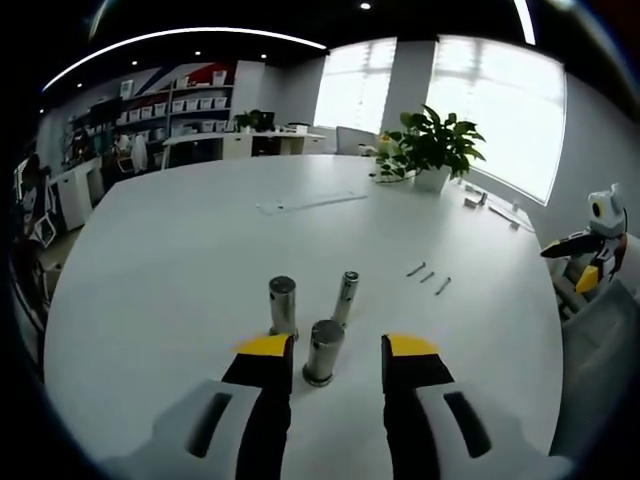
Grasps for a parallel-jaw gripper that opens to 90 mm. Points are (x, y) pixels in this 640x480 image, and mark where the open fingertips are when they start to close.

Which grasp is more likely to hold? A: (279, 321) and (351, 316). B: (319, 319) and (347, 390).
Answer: B

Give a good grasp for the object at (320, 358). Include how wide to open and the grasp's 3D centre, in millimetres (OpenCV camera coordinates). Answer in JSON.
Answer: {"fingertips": [[293, 348], [351, 362]], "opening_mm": 42, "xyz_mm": [-8, 78, 131]}

